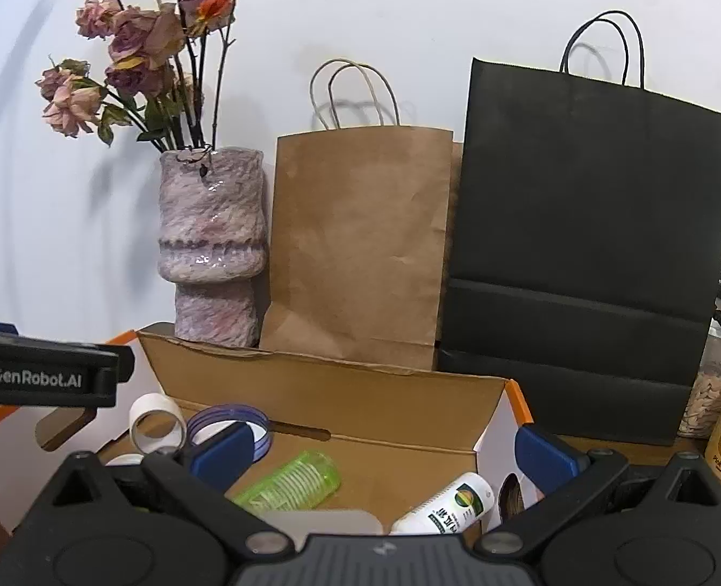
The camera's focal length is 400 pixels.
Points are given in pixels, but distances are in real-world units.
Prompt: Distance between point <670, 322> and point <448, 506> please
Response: 254 millimeters

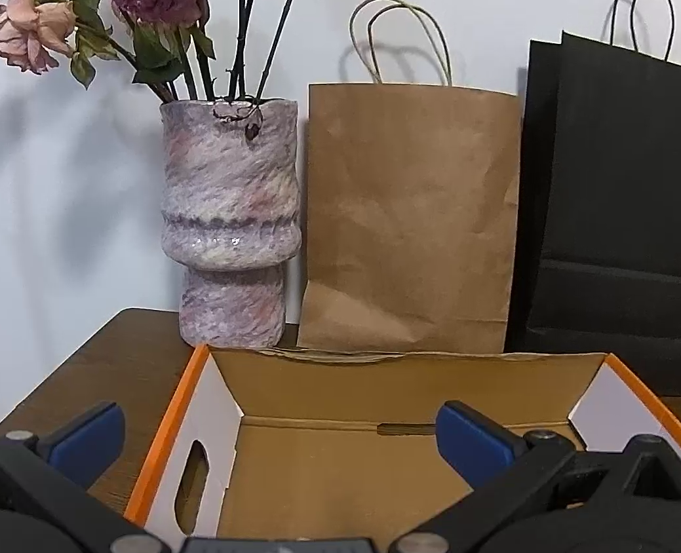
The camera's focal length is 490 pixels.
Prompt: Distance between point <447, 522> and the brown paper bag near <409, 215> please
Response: 397 millimeters

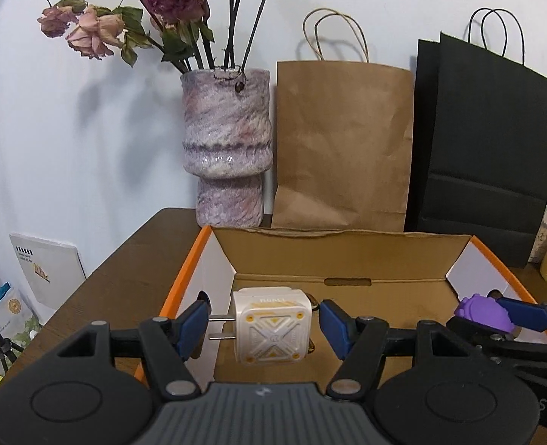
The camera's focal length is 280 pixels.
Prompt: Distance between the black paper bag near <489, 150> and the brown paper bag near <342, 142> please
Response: 223 millimeters

